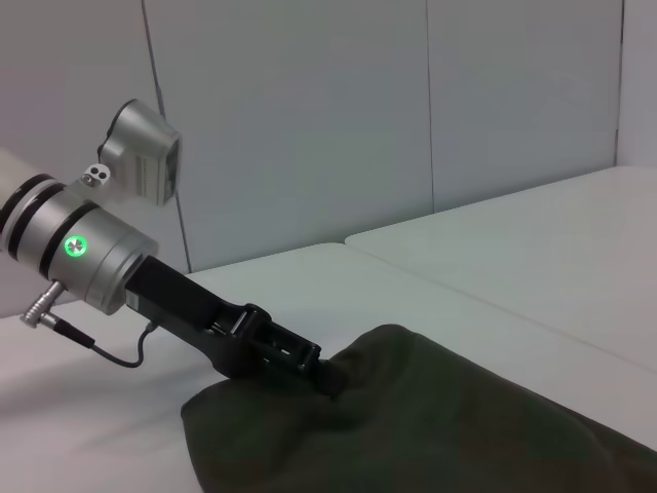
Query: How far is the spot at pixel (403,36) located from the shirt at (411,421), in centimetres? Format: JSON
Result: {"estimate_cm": 61.5}
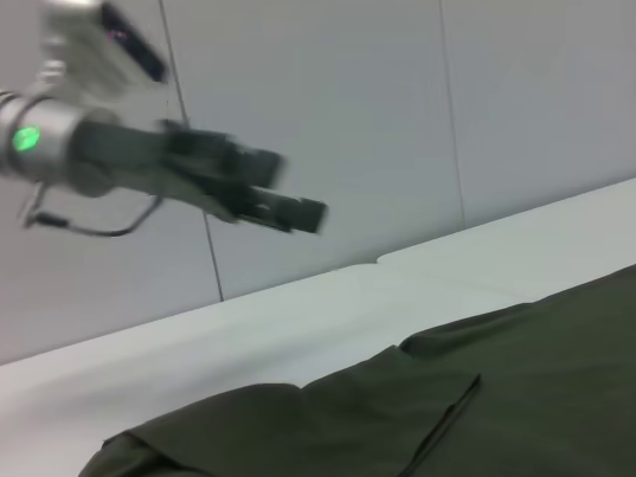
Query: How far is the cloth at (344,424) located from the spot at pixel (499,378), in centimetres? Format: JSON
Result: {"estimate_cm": 12.3}
